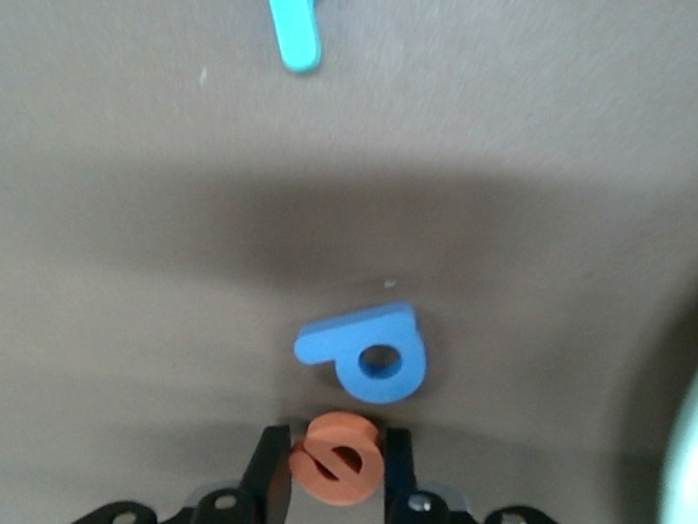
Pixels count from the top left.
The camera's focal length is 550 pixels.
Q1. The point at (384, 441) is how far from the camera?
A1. 14.9 cm.

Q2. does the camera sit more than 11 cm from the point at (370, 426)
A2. Yes.

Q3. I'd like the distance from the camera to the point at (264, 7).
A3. 13.7 cm.

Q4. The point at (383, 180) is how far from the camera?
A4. 14.4 cm.

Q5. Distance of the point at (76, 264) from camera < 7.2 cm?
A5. No.

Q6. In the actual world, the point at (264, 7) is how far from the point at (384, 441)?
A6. 11.6 cm.

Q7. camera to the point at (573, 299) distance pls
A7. 14.6 cm.

